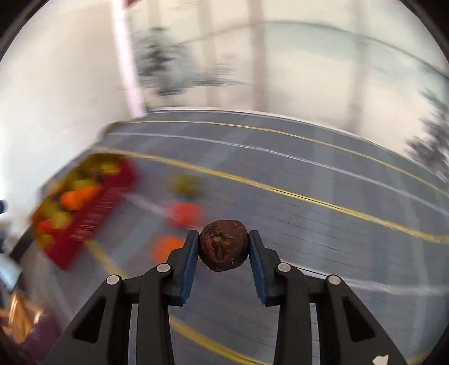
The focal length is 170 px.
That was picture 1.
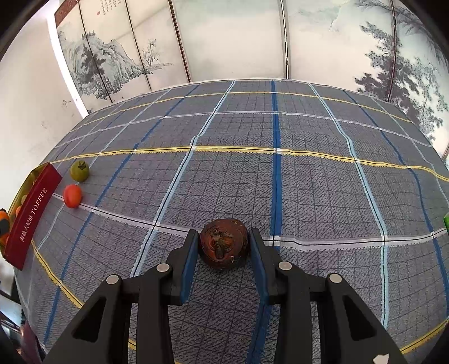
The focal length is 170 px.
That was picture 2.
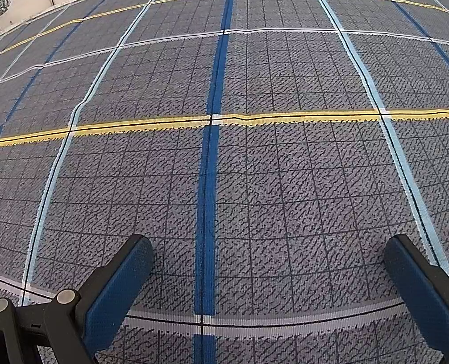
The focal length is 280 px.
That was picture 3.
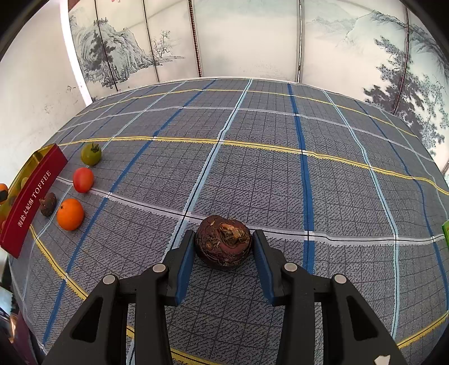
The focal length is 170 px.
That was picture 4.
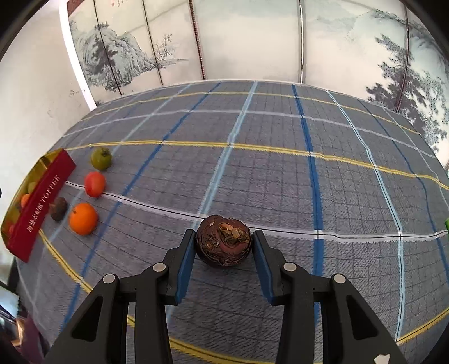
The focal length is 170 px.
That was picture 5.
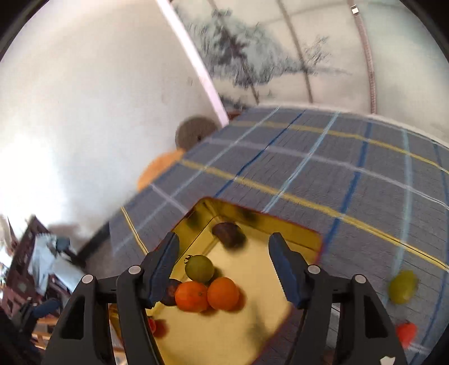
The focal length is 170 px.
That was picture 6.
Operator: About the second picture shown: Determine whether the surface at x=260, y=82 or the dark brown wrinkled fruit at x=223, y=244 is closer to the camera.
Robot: The dark brown wrinkled fruit at x=223, y=244
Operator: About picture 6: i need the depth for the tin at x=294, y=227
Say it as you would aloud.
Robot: One hundred sixty-five millimetres
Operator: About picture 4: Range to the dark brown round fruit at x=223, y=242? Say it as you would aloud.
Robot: One hundred six millimetres
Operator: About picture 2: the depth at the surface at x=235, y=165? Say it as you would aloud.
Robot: One hundred eighty-four millimetres
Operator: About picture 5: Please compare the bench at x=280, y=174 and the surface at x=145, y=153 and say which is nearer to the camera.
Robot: The bench at x=280, y=174
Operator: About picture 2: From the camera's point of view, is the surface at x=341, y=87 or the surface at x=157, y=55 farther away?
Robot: The surface at x=157, y=55
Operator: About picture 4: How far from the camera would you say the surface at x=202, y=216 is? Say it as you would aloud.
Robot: One hundred forty-five millimetres
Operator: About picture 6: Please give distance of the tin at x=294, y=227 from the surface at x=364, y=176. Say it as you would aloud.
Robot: One hundred seventy-three millimetres
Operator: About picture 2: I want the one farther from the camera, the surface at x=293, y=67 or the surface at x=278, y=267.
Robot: The surface at x=293, y=67
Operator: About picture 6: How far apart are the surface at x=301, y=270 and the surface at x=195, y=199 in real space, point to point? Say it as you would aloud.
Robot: Two hundred seventy-seven millimetres
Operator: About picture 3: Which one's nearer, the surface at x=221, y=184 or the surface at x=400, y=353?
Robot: The surface at x=400, y=353
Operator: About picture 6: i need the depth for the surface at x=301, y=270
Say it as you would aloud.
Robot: Seventy-three millimetres
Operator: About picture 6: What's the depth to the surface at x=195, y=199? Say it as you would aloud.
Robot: Three hundred thirty-three millimetres
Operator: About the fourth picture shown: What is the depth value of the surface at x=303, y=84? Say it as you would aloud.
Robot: Three hundred eighty-eight millimetres
